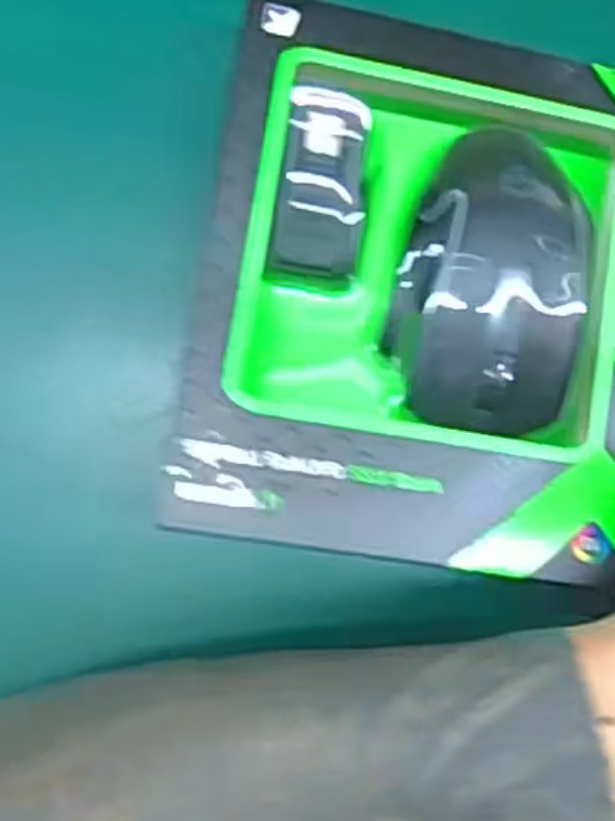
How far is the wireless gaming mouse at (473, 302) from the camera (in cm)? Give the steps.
Edges: (523, 133), (457, 430)
Physical size ≈ 11.0 cm
Size in pixels = √((523 − 457)² + (430 − 133)²) = 304 px
Focal length ≈ 920 px
Distance from the camera = focal length × physical size / size in pixels = 920 × 11.0 / 304 = 33.3 cm
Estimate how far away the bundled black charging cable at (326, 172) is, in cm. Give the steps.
Edges: (335, 89), (308, 277)
Physical size ≈ 6.7 cm
Size in pixels = √((335 − 308)² + (277 − 89)²) = 190 px
Distance from the camera = focal length × physical size / size in pixels = 920 × 6.7 / 190 = 32.4 cm
